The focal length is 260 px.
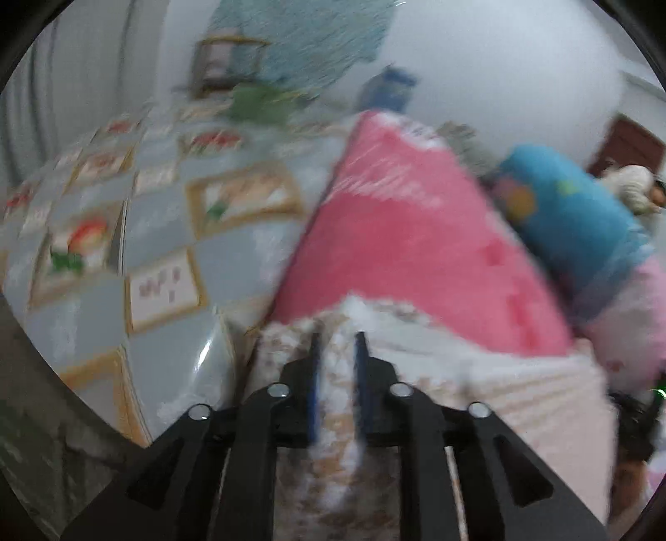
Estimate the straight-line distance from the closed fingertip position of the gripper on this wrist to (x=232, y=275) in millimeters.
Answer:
114

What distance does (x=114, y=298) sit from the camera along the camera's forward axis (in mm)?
152

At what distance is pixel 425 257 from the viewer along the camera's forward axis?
25.1cm

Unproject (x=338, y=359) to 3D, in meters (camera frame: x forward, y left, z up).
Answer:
(0.099, -0.003, -0.033)

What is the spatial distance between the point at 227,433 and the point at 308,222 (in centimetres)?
23.8

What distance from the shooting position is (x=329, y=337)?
10.8 cm

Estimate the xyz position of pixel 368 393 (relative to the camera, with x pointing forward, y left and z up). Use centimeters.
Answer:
(7.8, -1.2, -3.9)

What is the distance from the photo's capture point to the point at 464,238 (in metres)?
0.313

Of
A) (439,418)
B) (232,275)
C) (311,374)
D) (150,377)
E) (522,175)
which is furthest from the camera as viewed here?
(522,175)

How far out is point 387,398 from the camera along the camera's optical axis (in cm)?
7.5

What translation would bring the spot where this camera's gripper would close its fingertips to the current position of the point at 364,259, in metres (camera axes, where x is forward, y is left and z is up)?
(0.090, -0.029, 0.050)

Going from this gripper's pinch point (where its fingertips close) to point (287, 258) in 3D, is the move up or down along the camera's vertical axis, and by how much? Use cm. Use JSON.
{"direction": "up", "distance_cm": 5.1}

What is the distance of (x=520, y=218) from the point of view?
43.5 cm

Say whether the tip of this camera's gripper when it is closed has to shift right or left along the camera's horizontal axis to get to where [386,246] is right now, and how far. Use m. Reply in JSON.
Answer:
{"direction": "right", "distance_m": 0.053}

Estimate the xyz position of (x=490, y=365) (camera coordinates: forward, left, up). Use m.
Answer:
(0.153, -0.116, -0.065)

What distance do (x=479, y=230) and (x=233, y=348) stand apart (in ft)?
1.239

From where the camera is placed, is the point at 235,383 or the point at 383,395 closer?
the point at 383,395

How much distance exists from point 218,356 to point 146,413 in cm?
6.6

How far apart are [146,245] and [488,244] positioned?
43.5 cm

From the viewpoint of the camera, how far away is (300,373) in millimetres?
86

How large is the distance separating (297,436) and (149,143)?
483 millimetres

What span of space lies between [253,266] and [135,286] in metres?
0.106

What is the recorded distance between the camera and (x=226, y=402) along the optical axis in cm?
13.6

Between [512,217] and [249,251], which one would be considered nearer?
[249,251]

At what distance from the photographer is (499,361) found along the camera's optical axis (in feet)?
0.519

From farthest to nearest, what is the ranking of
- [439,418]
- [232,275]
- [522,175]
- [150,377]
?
[522,175] → [232,275] → [150,377] → [439,418]

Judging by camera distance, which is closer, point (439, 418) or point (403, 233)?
point (439, 418)
